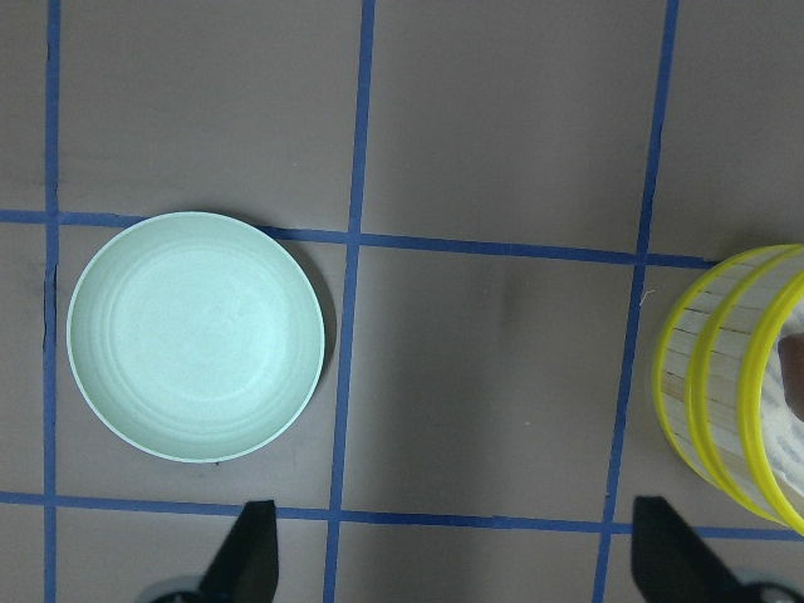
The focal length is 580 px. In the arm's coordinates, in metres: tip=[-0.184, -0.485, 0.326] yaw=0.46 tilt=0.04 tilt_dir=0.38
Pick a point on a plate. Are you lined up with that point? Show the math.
Plate: at (196, 323)
Going straight down, the gripper lands at: (405, 328)
Gap right in the picture ≈ -0.173 m
Gap up in the picture ≈ 0.007 m
Picture right, in the arm's axes = (cos(yaw), sin(yaw)) = (cos(0.46), sin(0.46)) = (0.896, 0.444)
Picture up, in the arm's axes = (-sin(yaw), cos(yaw)) = (-0.444, 0.896)
Move = gap right × picture right + gap up × picture up = -0.173 × (0.896, 0.444) + 0.007 × (-0.444, 0.896) = (-0.158, -0.071) m
New position = tip + move = (-0.184, -0.485) + (-0.158, -0.071) = (-0.342, -0.556) m
Distance to move = √((-0.158)² + (-0.071)²) = 0.173 m
Lined up (within 0.02 m)? 0.173 ≥ 0.02, so no
